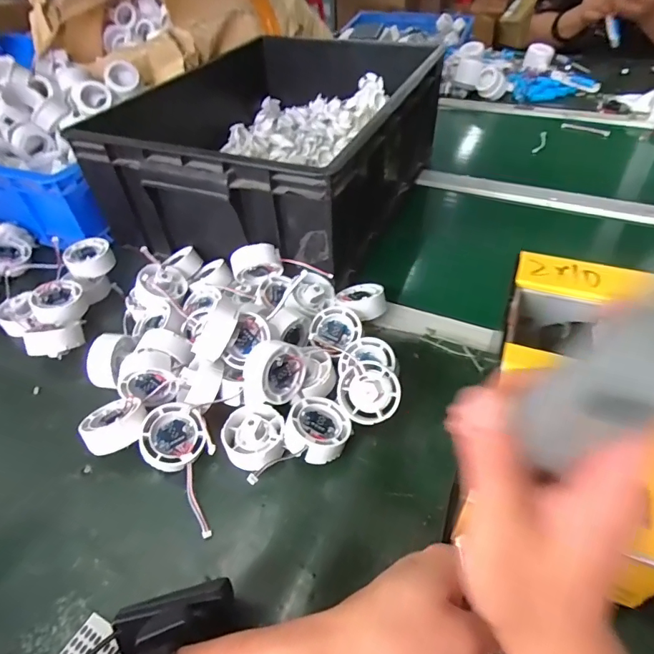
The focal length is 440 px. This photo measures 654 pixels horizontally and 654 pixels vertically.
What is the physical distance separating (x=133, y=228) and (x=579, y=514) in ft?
1.922

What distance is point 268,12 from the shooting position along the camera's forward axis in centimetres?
81.2

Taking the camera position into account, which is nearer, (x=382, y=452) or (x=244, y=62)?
(x=382, y=452)

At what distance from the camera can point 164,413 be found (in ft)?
1.273

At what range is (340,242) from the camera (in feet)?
1.656

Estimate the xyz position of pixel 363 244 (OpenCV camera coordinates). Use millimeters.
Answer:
(49, -111, 592)

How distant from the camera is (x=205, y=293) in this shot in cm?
49.6

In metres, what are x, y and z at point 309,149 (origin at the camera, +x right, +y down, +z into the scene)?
(-0.027, -0.275, 0.687)

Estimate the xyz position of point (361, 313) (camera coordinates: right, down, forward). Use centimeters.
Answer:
(3.6, -1.4, 46.4)

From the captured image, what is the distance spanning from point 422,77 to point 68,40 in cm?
66.2

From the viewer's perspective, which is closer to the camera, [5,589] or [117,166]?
[5,589]

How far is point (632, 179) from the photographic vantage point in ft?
2.987

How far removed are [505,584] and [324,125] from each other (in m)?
0.743

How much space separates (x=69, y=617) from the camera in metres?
0.316

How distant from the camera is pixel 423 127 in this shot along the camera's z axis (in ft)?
2.337

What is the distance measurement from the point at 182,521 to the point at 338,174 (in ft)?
1.095

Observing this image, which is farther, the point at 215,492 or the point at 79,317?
the point at 79,317

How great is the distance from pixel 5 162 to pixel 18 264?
0.612 ft

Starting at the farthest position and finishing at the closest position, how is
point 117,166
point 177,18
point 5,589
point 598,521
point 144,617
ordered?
point 177,18 > point 117,166 > point 5,589 > point 144,617 > point 598,521

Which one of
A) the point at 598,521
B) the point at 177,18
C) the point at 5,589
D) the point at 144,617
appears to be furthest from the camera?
the point at 177,18

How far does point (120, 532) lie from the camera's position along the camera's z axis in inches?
14.36

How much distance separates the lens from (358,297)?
1.601 ft

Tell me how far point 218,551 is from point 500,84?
1.019 metres
